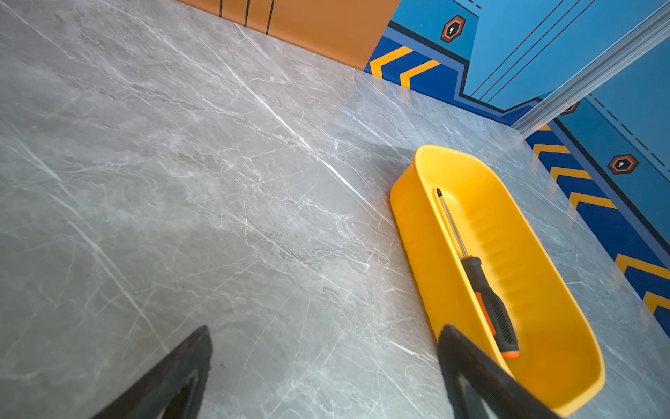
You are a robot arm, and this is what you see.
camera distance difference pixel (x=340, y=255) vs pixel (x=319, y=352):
1.9 inches
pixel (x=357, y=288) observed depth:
8.6 inches
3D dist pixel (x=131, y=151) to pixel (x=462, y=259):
14.0 inches
